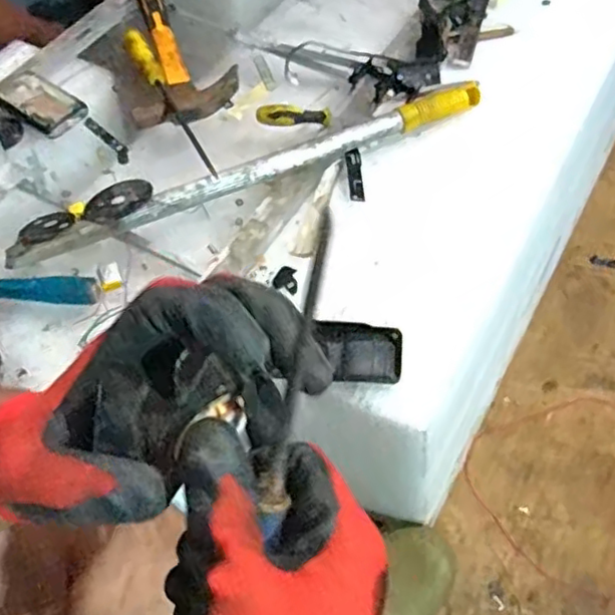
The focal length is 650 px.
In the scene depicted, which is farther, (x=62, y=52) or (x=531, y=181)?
(x=62, y=52)

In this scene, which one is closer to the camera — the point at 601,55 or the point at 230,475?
the point at 230,475

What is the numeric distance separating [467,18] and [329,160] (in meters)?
0.32

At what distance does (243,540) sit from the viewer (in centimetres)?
23.0

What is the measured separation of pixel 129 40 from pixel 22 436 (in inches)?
26.02

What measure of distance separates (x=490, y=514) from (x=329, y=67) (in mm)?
580

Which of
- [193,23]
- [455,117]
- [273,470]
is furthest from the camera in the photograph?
[193,23]

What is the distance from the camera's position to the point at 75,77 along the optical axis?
782 mm

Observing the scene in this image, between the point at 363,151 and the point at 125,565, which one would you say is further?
the point at 363,151

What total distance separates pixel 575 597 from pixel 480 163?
50.2 centimetres

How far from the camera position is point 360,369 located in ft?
1.86

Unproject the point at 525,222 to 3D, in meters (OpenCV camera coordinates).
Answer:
(0.229, -0.090, 0.680)

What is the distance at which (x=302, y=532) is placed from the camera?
252mm

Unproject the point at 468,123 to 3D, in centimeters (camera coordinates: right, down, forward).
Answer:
(19.0, -21.7, 76.5)

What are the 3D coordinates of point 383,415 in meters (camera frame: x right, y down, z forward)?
(0.064, 0.090, 0.537)

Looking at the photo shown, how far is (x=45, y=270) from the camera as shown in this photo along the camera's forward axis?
2.035 feet

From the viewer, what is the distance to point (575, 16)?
838 mm

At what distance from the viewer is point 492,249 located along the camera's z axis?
65.8 cm

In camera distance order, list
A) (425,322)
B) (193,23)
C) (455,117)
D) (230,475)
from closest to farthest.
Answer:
(230,475)
(425,322)
(455,117)
(193,23)

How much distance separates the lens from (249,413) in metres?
0.30

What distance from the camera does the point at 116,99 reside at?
765mm

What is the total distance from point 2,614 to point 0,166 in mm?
473

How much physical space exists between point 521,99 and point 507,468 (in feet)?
1.49
